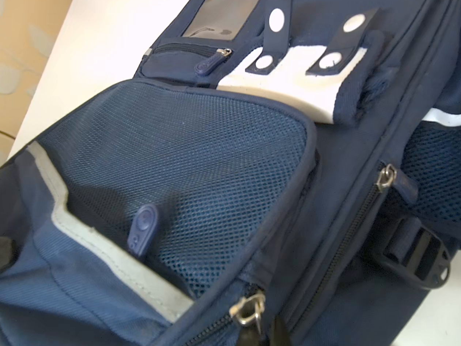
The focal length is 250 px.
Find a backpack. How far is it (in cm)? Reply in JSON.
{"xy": [239, 216], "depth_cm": 10.8}
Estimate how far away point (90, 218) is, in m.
0.132
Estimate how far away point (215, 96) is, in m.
0.160
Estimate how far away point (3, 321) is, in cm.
11.9
